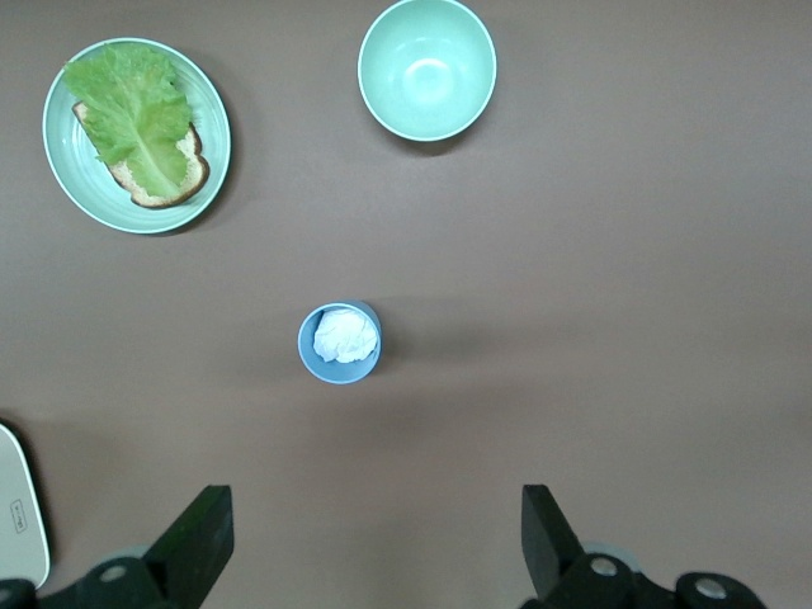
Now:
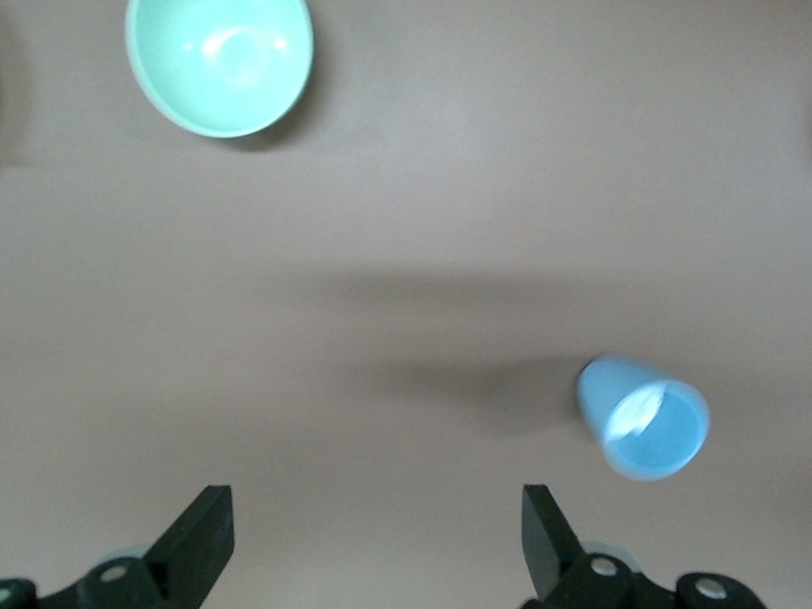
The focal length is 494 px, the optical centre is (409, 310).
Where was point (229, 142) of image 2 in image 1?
[421, 149]
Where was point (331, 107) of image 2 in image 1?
[498, 112]
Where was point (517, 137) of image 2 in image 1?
[646, 116]
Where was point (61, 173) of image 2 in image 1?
[286, 191]
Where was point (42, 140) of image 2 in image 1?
[272, 167]
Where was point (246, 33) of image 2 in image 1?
[433, 64]
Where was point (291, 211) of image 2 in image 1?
[471, 198]
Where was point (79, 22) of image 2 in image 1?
[301, 75]
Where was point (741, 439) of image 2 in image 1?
out of view
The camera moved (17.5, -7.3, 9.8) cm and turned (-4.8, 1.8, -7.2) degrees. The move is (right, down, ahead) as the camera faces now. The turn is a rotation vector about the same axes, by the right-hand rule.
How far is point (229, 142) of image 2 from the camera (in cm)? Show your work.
In image 1: (421, 149)
Lens distortion: small
Corrected for the turn = (421, 149) rotated by (4.8, -1.8, 7.2) degrees = (429, 104)
Shift in x = 429 - 229 = 200 px
Pixels from centre = 429 - 409 = 20 px
Depth = (focal length * move right - pixels from centre * move ahead) / shift = (494 * 17.5 - 20 * 9.8) / 200 = (8645 - 196) / 200 = 8449 / 200 = 42.2 cm
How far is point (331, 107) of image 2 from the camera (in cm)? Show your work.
In image 1: (498, 112)
Lens distortion: small
Corrected for the turn = (498, 112) rotated by (4.8, -1.8, 7.2) degrees = (513, 76)
Shift in x = 513 - 331 = 182 px
Pixels from centre = 513 - 409 = 104 px
Depth = (focal length * move right - pixels from centre * move ahead) / shift = (494 * 17.5 - 104 * 9.8) / 182 = (8645 - 1019.2) / 182 = 7625.8 / 182 = 41.9 cm
